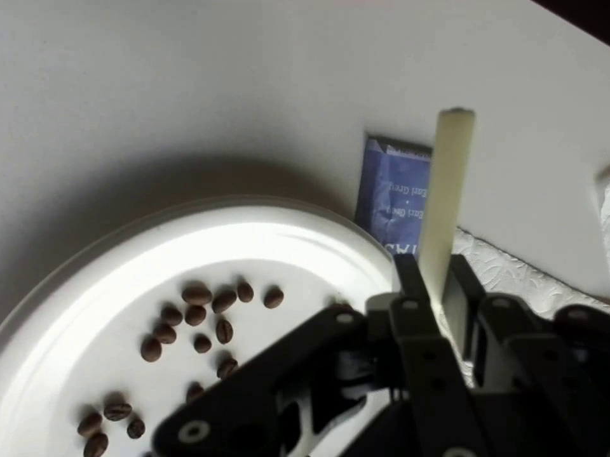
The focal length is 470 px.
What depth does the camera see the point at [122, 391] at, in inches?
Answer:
The depth is 8.3 inches.
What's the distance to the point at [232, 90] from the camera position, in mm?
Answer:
About 218 millimeters.
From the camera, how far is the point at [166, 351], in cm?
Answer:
Close to 21.7 centimeters.
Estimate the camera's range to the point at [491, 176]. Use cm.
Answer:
The camera is 30.4 centimeters from the point at [491, 176].
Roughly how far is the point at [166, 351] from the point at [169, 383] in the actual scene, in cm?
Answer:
Straight line: 1.5 centimeters.
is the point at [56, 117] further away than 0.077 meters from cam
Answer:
Yes.
